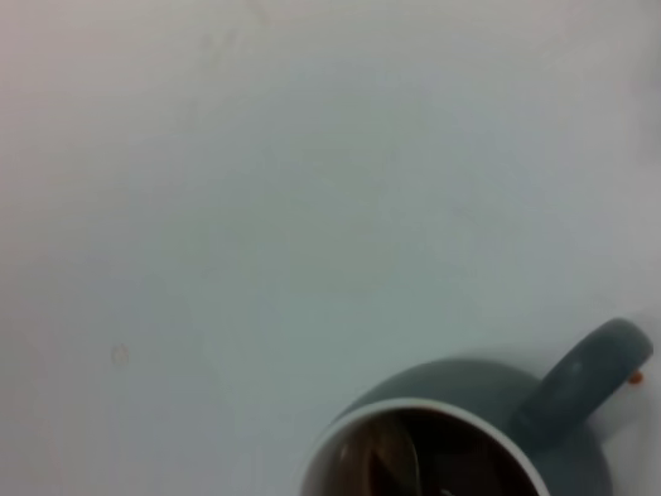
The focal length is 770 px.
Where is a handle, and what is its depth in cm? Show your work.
Pixel: (608, 356)
Edges: (557, 364), (597, 406)
Span in the image = sqrt((597 - 557)^2 + (406 - 364)^2) = 58 px
Real span: about 1.6 cm
Distance from the camera = focal length * real span / span in the image = 770 * 1.6 / 58 = 21.2 cm
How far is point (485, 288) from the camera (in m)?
0.288
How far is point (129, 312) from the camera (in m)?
0.365
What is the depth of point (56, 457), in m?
0.387
